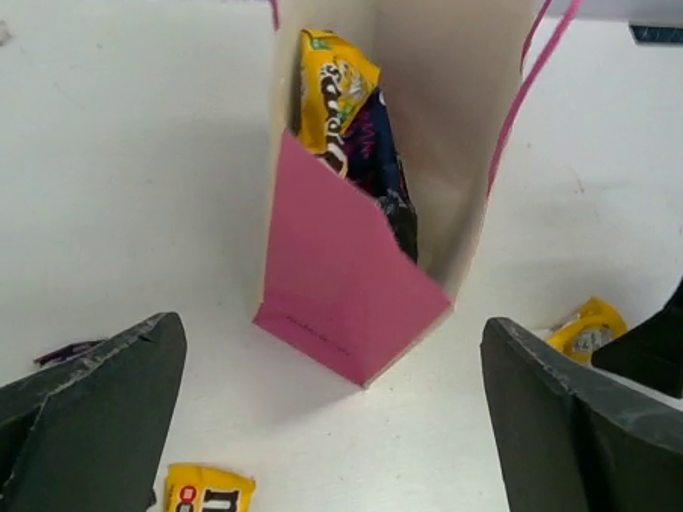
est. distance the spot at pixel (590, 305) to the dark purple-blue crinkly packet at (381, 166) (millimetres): 278
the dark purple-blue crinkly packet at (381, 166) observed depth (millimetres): 380
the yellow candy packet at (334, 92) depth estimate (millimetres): 352
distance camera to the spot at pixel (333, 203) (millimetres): 270
